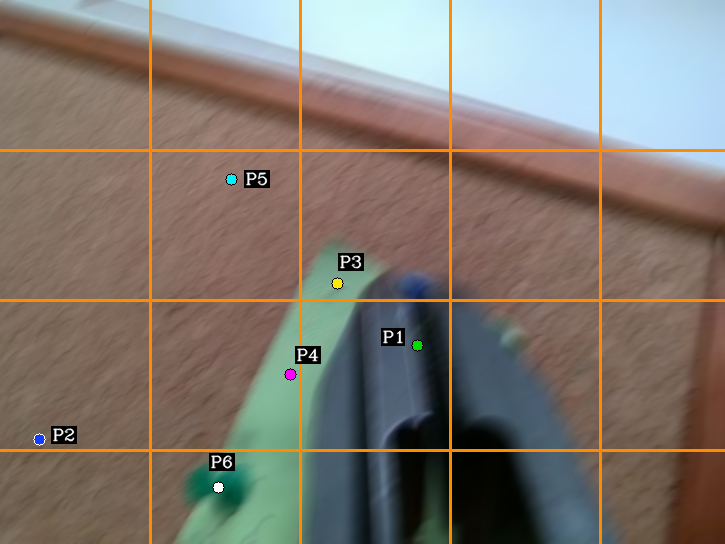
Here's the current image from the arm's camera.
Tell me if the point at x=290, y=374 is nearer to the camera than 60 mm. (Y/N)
N
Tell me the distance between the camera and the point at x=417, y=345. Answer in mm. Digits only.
73
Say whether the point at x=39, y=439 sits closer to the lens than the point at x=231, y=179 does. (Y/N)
Y
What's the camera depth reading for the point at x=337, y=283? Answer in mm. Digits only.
114
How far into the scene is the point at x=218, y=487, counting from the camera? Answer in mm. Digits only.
87
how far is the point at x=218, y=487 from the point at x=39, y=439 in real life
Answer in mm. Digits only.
50
